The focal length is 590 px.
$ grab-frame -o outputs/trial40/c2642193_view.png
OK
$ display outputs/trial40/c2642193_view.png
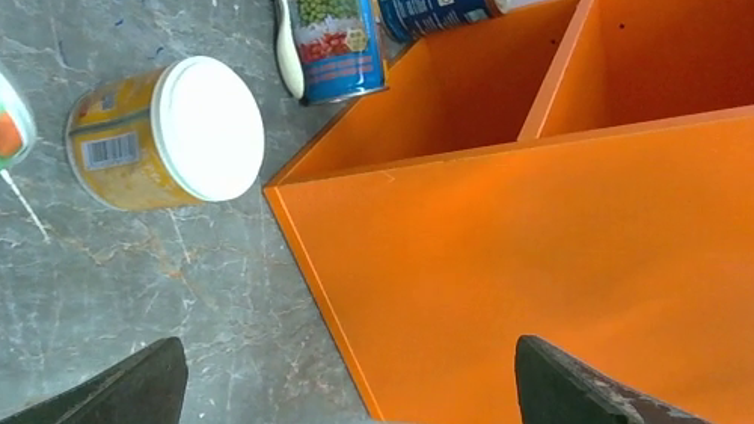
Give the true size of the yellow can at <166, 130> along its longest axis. About 0.095 meters, I think.
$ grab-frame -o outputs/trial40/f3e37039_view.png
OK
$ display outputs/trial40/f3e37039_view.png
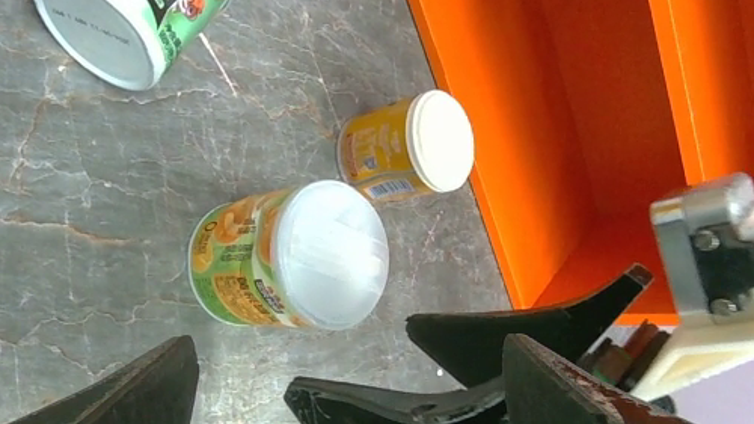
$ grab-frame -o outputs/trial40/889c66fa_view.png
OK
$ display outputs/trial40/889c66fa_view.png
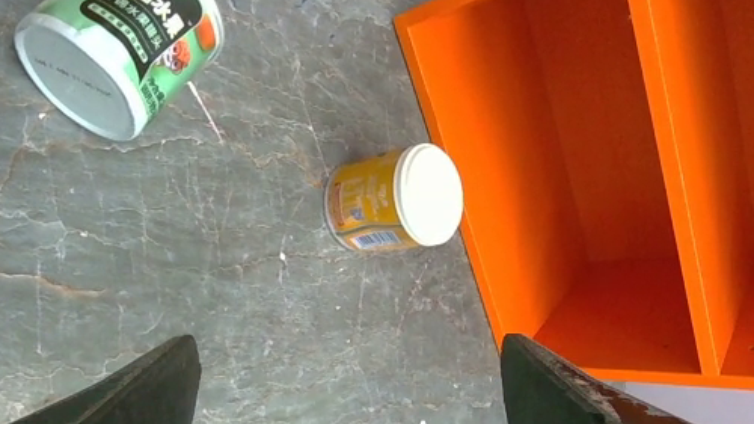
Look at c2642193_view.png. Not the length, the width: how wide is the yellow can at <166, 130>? 0.061 meters or so.
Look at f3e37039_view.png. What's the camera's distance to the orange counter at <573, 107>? Somewhere near 0.675 meters.
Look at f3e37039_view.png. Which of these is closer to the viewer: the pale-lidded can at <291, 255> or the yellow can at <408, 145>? The pale-lidded can sits closer.
